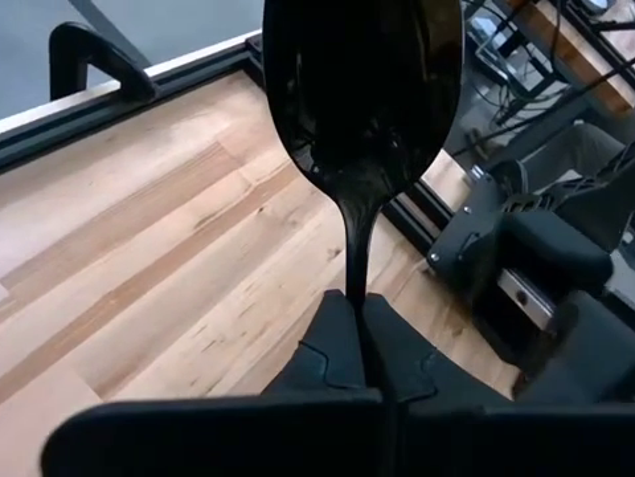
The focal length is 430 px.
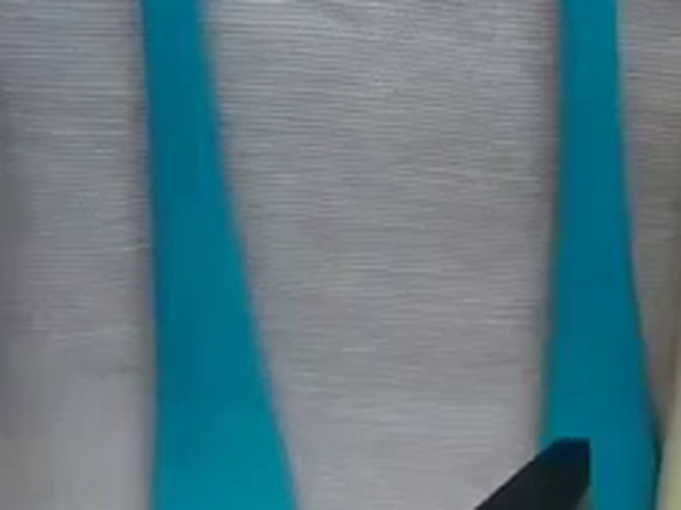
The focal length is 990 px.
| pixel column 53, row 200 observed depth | 12.5 cm |
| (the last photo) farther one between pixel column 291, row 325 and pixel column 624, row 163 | Pixel column 291, row 325 |
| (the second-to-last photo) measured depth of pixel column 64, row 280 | 32.1 cm |
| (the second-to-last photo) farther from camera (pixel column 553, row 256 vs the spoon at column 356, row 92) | Pixel column 553, row 256 |
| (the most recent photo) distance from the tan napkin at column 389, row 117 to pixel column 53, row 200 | 4.1 cm |
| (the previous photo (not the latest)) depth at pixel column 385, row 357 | 7.3 cm |
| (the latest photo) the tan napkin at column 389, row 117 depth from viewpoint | 11.0 cm |
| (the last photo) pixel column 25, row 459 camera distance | 14.0 cm |
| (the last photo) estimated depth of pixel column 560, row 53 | 10.0 cm |
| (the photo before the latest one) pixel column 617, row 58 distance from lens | 127.8 cm |
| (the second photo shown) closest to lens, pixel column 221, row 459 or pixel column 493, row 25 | Pixel column 493, row 25 |
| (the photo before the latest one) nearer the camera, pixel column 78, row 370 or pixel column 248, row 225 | Pixel column 78, row 370 |
